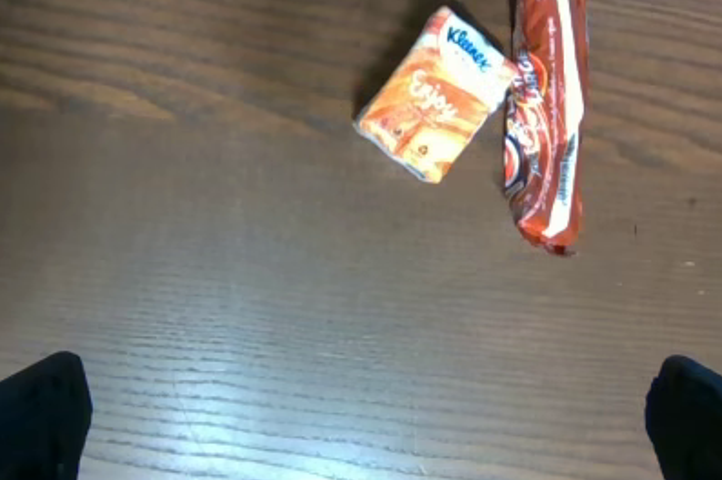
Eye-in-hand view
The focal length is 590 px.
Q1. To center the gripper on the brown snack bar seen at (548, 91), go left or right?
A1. Should be right.

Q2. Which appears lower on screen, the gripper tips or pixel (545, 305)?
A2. In the photo, the gripper tips appear lower than pixel (545, 305).

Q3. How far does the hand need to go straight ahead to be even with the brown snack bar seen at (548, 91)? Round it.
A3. Estimated 9in.

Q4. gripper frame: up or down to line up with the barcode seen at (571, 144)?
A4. Go down.

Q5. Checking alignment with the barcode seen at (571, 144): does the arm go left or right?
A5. Right for the barcode seen at (571, 144).

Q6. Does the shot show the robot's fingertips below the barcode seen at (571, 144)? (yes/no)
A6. Yes.

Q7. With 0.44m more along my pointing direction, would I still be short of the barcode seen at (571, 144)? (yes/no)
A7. No

